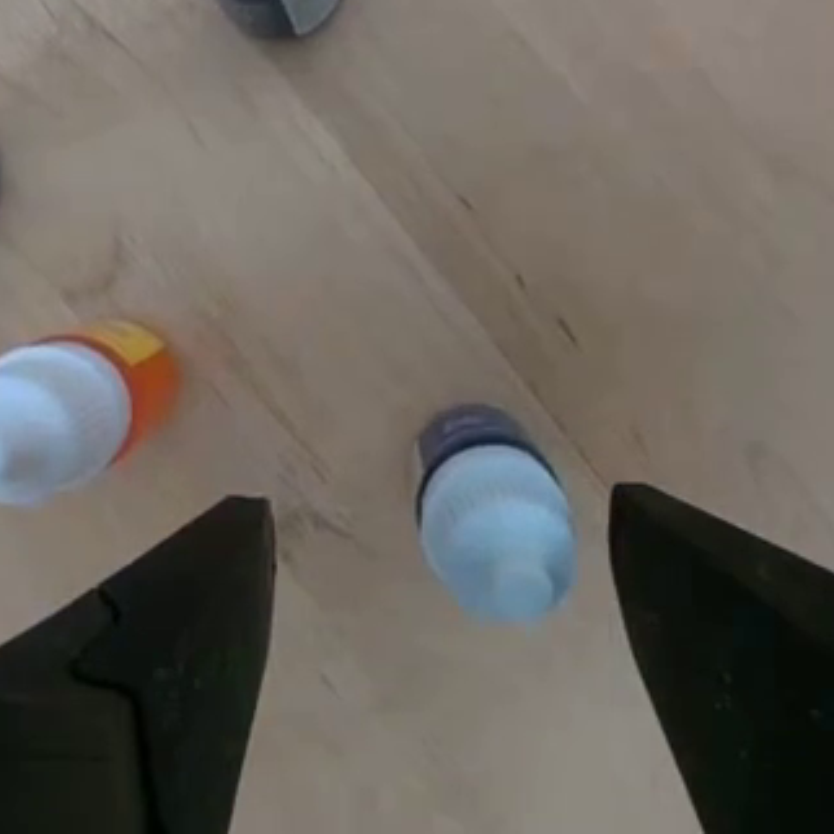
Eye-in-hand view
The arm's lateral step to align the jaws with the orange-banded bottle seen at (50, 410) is 1.7 inches left.
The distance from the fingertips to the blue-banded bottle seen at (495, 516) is 0.9 inches.
